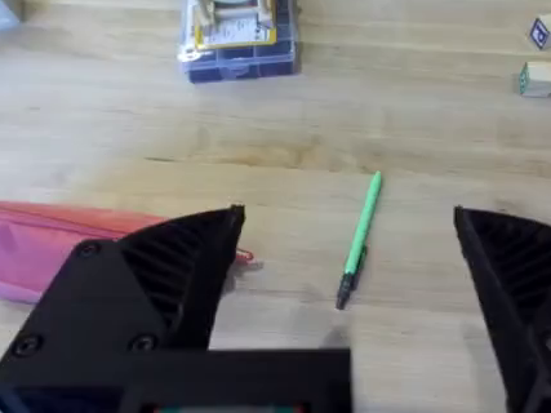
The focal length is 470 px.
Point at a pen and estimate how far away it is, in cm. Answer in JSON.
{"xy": [359, 239], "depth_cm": 45.5}
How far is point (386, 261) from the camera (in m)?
0.452
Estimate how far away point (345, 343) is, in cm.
41.6
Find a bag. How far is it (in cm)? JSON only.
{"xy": [44, 239], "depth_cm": 37.8}
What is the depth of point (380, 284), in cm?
44.1
